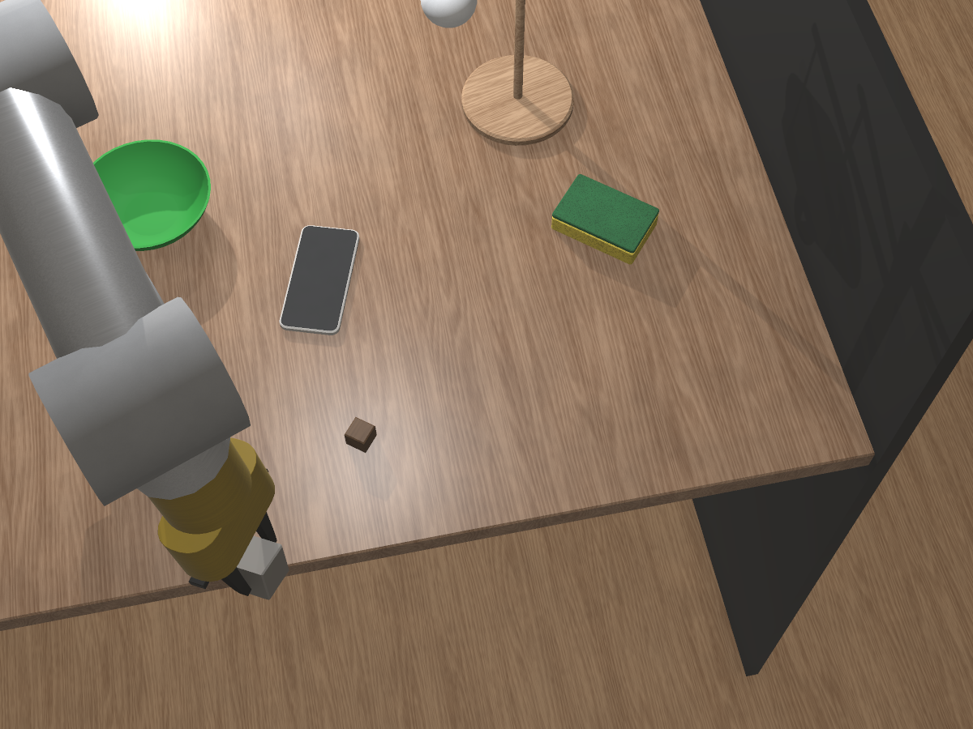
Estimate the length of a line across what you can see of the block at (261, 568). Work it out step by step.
Real size: about 4.4 cm
Endpoints: (251, 589), (276, 542)
Size in pixels = sqrt((276 - 251)^2 + (589 - 542)^2) = 53 px
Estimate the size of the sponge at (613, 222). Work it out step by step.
Real size: about 11.3 cm
Endpoints: (561, 198), (647, 238)
Size in pixels = sqrt((647 - 561)^2 + (238 - 198)^2) = 95 px
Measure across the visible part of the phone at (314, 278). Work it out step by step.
Real size: about 7.1 cm
Endpoints: (291, 273), (349, 286)
Size in pixels = sqrt((349 - 291)^2 + (286 - 273)^2) = 59 px
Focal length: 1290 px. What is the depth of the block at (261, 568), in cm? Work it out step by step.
Distance = focal length * real size / size in pixels = 1290 * 4.4 / 53 = 107.1 cm
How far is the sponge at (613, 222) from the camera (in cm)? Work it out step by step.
Distance = focal length * real size / size in pixels = 1290 * 11.3 / 95 = 153.4 cm
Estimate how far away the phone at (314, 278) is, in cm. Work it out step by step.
Distance = focal length * real size / size in pixels = 1290 * 7.1 / 59 = 155.2 cm
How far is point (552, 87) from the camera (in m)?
1.645
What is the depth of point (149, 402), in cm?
84.3
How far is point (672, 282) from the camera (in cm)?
151.7
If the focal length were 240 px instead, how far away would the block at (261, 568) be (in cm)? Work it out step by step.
Distance = focal length * real size / size in pixels = 240 * 4.4 / 53 = 19.9 cm
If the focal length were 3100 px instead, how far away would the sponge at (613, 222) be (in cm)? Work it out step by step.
Distance = focal length * real size / size in pixels = 3100 * 11.3 / 95 = 368.7 cm
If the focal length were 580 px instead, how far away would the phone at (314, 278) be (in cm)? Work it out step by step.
Distance = focal length * real size / size in pixels = 580 * 7.1 / 59 = 69.8 cm
